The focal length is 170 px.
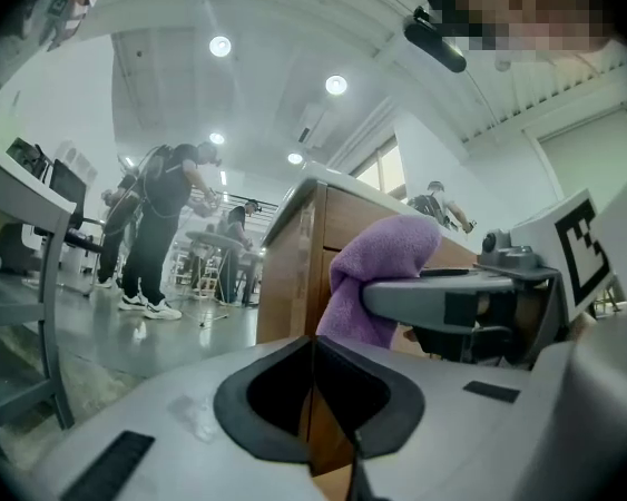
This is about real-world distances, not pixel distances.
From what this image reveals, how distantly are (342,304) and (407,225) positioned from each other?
0.244 ft

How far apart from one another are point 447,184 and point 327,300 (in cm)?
315.9

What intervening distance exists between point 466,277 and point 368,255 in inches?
2.64

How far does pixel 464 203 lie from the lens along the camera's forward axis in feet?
6.29

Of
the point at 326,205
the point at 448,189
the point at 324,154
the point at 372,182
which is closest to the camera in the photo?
the point at 326,205

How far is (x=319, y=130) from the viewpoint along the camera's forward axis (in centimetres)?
447.6

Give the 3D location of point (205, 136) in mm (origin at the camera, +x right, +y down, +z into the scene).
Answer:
(-3558, -3812, 4364)

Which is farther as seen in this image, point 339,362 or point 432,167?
point 432,167

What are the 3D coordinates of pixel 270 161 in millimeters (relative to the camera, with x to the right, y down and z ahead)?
(-1591, -3278, 5683)

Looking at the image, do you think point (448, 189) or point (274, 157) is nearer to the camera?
point (448, 189)

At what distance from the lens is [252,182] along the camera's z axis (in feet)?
19.74

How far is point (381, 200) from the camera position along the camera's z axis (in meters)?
0.21

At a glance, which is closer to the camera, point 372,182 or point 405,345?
point 405,345

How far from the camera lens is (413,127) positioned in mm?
2831

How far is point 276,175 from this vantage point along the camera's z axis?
20.432 ft

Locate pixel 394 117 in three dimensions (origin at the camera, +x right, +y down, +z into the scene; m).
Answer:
(2.070, -3.394, 3.386)

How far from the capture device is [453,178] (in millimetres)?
2085

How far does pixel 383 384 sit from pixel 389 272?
2.98 inches

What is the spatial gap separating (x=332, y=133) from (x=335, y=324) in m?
5.77

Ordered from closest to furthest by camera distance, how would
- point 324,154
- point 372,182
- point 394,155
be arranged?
point 394,155 → point 372,182 → point 324,154

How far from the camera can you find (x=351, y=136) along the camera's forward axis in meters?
4.30

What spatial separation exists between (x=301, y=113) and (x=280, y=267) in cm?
543.5

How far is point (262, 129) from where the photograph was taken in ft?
14.74
